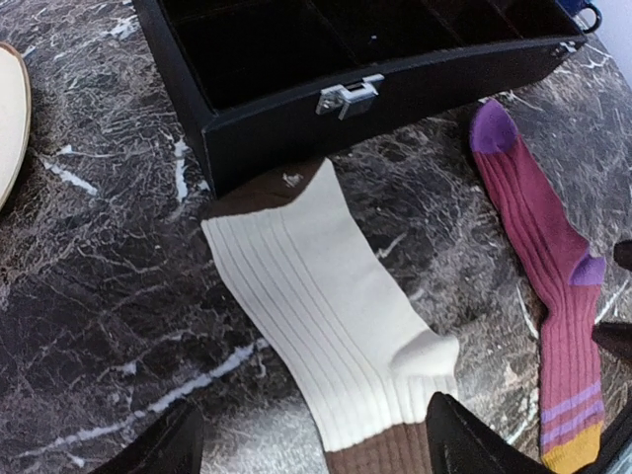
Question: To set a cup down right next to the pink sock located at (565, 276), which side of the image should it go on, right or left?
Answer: right

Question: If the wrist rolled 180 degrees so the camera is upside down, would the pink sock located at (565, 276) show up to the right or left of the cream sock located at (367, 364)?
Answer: left

